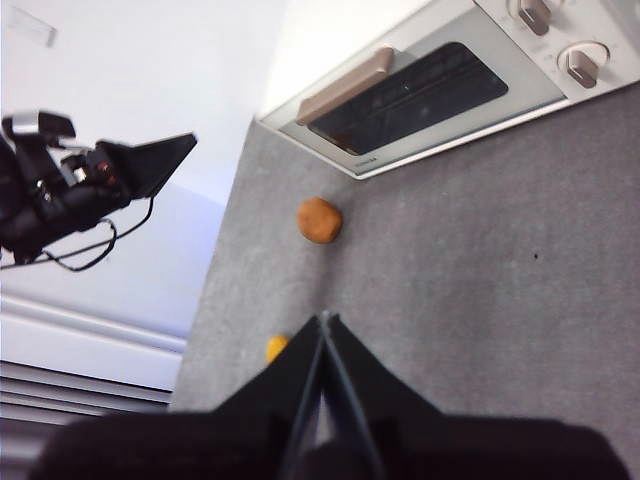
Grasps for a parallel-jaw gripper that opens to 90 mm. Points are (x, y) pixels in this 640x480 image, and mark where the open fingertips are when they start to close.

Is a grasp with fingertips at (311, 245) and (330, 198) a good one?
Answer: Yes

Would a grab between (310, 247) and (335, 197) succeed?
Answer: Yes

